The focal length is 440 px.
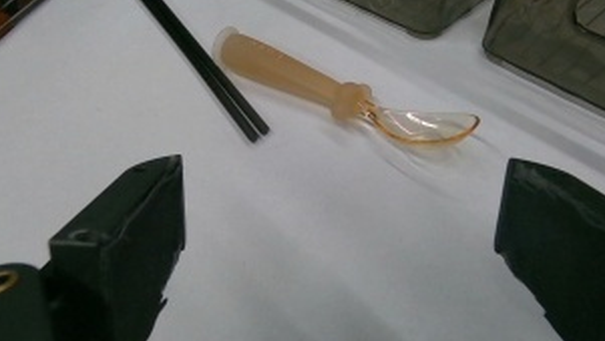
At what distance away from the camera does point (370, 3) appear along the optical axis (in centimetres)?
23.7

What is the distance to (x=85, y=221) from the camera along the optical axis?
70 mm

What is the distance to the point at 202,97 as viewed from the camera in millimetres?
210

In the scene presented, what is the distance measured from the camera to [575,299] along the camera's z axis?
7.5 cm

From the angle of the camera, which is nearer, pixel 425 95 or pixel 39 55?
pixel 425 95

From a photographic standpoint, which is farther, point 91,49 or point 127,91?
point 91,49

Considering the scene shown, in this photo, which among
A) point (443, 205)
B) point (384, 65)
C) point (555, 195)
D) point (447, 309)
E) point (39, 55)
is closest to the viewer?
point (555, 195)

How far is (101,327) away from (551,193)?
8.0cm

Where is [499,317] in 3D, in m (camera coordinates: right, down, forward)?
(0.061, 0.046, 0.138)

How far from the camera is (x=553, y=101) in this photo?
0.637 ft

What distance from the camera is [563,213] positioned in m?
0.077

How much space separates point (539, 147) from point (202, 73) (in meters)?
0.159

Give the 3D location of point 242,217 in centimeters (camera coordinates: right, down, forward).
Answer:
(-2.3, 1.8, 16.6)

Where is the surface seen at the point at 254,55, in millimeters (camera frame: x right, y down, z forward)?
(-23, -55, 205)

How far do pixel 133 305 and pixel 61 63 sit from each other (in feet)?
0.689

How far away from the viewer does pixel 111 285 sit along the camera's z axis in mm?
66

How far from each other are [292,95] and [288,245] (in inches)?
3.11

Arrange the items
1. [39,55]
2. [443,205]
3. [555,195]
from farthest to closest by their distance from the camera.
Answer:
[39,55] → [443,205] → [555,195]

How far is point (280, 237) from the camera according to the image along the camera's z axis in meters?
0.160

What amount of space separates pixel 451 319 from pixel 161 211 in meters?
0.099

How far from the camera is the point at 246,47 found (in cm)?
20.8

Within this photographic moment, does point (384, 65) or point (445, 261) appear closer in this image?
point (445, 261)

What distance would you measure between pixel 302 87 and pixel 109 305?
145 mm
